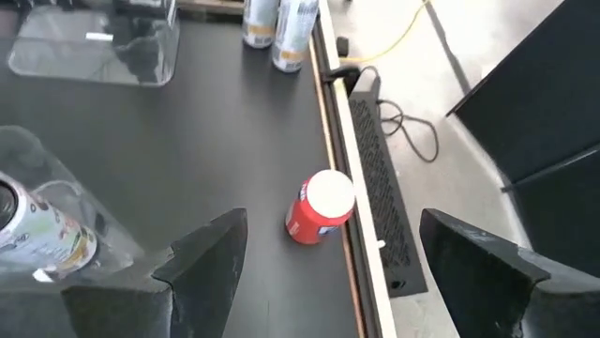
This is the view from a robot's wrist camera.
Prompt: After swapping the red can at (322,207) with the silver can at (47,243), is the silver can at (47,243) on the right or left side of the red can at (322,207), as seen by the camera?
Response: Right.

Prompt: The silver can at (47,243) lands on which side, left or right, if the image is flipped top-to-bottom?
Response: Left.

